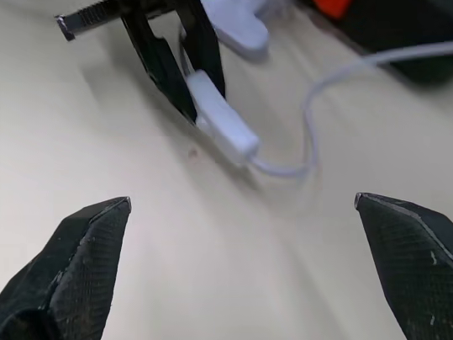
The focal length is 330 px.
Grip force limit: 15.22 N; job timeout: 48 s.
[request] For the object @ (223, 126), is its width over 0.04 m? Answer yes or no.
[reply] no
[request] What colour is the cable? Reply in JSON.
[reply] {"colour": "white"}
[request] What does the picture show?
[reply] A black gripper holds a small white piece attached to a white cable above a pale surface, with two more dark gripper fingers in the foreground.
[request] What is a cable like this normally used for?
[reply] It is normally used to carry power or data between devices.
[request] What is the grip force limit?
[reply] 15.22 N
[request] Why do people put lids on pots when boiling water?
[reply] A lid traps heat and steam, so the water boils faster.
